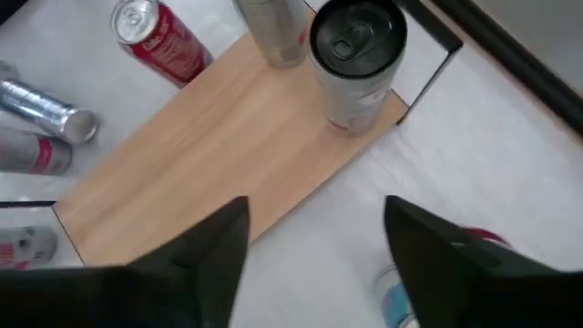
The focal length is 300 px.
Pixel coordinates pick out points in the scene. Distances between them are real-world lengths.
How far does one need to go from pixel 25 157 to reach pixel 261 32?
33.9 centimetres

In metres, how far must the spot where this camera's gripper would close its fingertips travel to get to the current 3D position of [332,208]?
0.254

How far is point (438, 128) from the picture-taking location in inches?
13.57

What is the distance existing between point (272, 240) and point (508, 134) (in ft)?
0.983

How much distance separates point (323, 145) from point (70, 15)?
1.521 feet

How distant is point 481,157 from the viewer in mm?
333

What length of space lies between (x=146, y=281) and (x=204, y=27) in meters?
0.446

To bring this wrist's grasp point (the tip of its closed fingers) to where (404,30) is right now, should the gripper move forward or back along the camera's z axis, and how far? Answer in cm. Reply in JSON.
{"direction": "forward", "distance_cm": 6.0}

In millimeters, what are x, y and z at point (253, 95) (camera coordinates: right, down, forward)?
(-43, -80, 342)

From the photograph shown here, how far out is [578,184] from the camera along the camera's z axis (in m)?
0.312

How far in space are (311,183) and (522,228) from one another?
23.4 cm

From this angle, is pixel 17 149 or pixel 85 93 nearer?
pixel 17 149

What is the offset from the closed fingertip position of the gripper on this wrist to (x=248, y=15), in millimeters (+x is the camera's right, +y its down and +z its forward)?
(-48, -147, 146)

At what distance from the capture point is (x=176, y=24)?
0.306 meters

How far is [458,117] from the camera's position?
0.342 metres

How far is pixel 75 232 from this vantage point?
36.4cm

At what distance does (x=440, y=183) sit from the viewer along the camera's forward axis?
339 mm

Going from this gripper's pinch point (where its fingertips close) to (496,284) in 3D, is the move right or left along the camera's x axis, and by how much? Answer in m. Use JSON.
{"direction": "right", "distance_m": 0.030}

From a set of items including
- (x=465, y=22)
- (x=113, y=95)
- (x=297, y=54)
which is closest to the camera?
(x=297, y=54)

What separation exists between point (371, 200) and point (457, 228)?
277 millimetres

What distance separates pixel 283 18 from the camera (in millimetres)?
254

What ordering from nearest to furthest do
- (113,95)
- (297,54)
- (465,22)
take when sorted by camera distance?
(297,54)
(465,22)
(113,95)

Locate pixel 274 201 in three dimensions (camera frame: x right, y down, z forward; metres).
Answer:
(-0.018, 0.041, 0.325)

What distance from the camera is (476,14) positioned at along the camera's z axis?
34.0 centimetres

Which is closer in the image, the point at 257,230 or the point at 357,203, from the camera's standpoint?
the point at 257,230

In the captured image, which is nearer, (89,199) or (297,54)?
(297,54)

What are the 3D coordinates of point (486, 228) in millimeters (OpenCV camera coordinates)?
(217, 71, 324)
